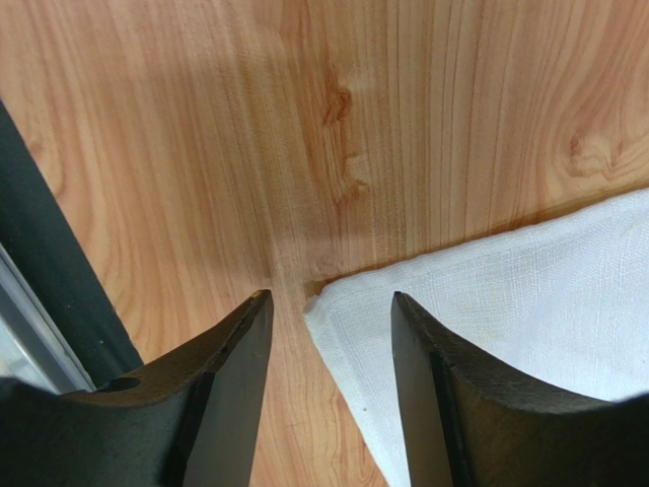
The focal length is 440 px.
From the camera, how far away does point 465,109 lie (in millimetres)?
126

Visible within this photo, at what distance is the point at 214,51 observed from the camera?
11.2cm

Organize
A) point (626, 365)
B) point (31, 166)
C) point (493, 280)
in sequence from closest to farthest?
point (31, 166) → point (493, 280) → point (626, 365)

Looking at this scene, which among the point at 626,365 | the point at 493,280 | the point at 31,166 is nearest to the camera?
the point at 31,166

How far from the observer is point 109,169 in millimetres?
128

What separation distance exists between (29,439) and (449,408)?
0.062 metres

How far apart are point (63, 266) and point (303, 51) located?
0.120 meters

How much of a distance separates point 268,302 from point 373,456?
140 millimetres

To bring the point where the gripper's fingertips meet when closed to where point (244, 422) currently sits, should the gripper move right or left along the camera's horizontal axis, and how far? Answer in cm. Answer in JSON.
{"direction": "left", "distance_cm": 2.1}

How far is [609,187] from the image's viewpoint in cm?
14.5

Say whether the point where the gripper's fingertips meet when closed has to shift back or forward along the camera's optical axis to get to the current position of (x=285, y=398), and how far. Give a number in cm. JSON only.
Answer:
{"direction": "forward", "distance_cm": 4.8}

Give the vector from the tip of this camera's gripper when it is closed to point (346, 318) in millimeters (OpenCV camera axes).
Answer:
(6, 9, 19)

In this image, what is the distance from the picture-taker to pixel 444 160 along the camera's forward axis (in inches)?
5.31

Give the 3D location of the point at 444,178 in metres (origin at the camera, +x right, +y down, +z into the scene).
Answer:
(0.038, -0.021, 0.139)

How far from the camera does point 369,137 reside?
12.9 centimetres

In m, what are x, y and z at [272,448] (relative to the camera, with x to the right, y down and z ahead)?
(-0.026, 0.104, 0.220)

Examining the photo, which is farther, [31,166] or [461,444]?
[31,166]

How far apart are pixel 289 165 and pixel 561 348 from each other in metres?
0.150

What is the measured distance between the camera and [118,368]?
0.200m

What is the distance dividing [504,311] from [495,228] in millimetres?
43

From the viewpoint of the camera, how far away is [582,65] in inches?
4.76

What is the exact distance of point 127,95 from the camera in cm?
11.7

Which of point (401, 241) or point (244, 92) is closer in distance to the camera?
point (244, 92)

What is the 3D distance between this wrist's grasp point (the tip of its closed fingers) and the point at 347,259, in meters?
0.016

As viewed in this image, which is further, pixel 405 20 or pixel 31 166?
pixel 31 166

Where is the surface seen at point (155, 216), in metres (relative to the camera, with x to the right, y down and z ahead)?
(-0.053, -0.008, 0.139)

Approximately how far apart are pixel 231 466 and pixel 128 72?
0.324 ft
